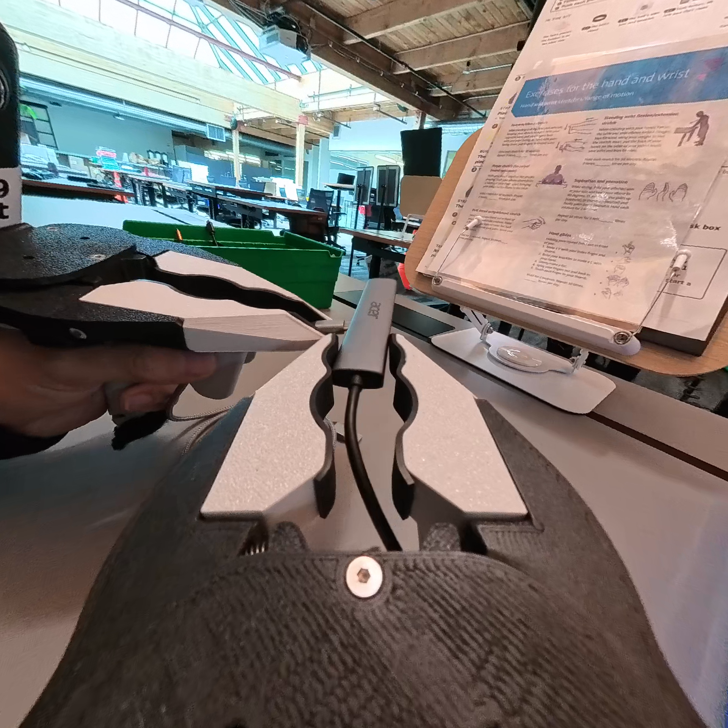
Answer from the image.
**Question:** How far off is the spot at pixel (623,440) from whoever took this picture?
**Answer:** Approximately 313 mm

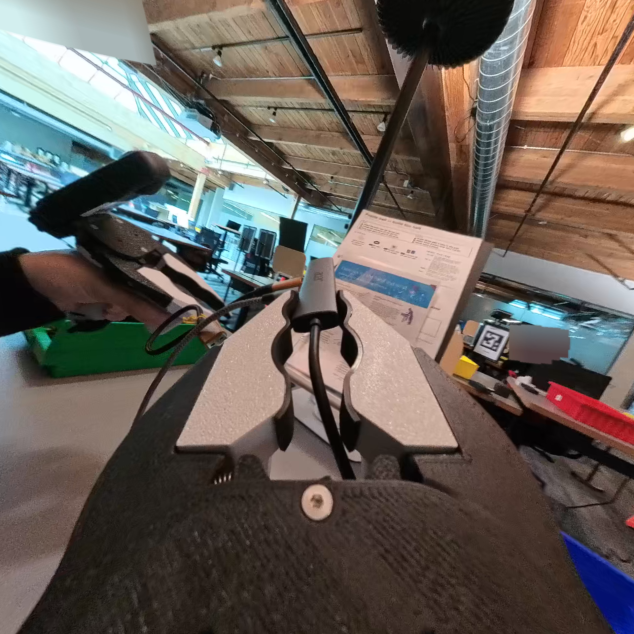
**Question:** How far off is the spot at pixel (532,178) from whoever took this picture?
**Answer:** Approximately 3491 mm

